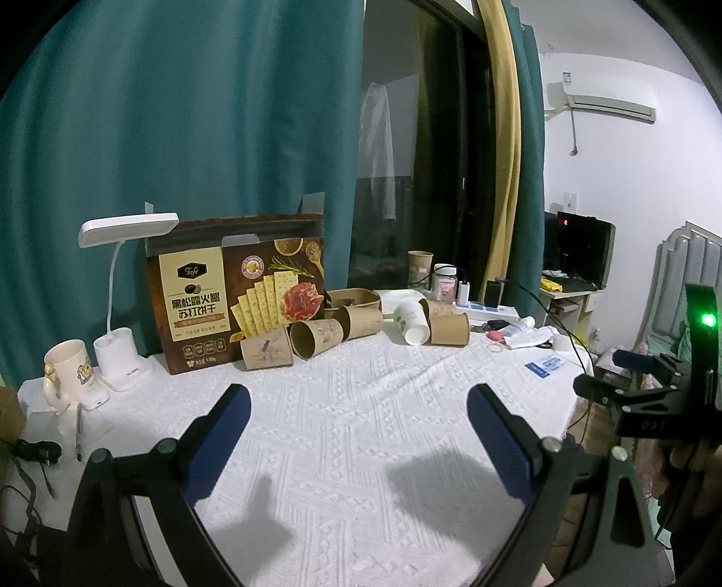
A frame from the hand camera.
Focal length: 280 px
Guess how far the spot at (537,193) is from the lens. Roughly 0.951m.
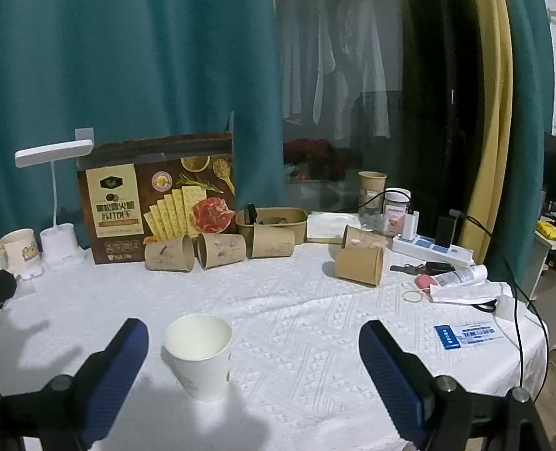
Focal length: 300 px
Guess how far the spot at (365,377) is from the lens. Roughly 0.321m.
